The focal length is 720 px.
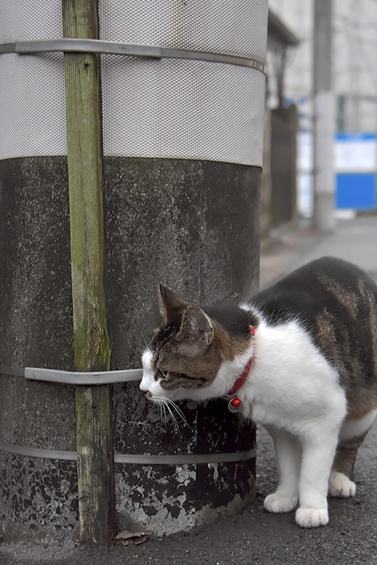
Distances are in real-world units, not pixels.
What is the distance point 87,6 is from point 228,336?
3.96ft

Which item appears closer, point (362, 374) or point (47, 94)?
point (47, 94)

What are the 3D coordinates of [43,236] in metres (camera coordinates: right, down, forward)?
(-0.52, -0.17, 2.60)

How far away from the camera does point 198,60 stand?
2.58 m

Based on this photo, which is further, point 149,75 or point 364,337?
point 364,337

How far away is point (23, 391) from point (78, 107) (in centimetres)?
106

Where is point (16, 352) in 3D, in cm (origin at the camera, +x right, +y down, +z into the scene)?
(-64, 26, 271)

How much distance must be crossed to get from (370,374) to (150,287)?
107cm

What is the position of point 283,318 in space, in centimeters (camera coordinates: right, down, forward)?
(36, 14, 274)

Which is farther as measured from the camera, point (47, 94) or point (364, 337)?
point (364, 337)

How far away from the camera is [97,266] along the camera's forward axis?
99.5 inches

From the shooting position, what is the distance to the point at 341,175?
2634 cm

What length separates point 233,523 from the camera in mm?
2826

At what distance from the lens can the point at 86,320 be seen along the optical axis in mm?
2542

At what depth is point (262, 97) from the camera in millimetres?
2926

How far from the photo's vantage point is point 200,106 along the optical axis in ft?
8.56

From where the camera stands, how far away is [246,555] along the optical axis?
2592mm

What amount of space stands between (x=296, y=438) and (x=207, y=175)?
113cm

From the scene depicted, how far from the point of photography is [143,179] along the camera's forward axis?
2574 mm

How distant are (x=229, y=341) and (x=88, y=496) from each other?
76 centimetres

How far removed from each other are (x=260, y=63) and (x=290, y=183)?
14560mm
